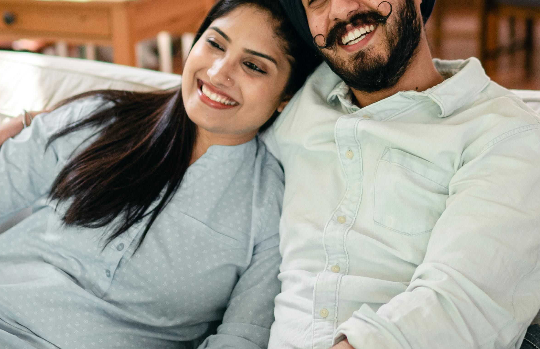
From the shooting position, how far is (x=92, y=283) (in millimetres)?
1605

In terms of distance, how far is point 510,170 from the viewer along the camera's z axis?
4.55ft

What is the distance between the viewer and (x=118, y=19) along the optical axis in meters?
2.81

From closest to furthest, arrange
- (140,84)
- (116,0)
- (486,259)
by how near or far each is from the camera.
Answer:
(486,259), (140,84), (116,0)

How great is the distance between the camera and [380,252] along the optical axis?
4.80 ft

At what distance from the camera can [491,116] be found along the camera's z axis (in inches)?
56.3

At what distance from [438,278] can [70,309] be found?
1.87ft

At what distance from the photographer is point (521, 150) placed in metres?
1.40

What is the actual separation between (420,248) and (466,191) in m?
0.12

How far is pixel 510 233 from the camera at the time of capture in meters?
1.35

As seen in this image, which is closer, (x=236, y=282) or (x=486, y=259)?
(x=486, y=259)

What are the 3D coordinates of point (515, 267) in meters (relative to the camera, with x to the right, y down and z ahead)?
(0.32, 0.12, 1.36)

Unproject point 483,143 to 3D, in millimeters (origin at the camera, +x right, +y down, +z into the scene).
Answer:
(289, -42, 1419)

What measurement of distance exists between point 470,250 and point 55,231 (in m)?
0.67

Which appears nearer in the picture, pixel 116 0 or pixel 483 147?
pixel 483 147

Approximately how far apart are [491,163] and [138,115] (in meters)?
0.60

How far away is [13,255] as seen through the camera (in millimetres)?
1685

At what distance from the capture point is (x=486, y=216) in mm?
1348

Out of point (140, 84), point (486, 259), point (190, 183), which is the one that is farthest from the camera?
point (140, 84)

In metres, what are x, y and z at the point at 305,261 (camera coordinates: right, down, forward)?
(0.05, 0.12, 1.51)

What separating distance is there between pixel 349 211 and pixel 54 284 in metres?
0.46

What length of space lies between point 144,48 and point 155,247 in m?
3.04
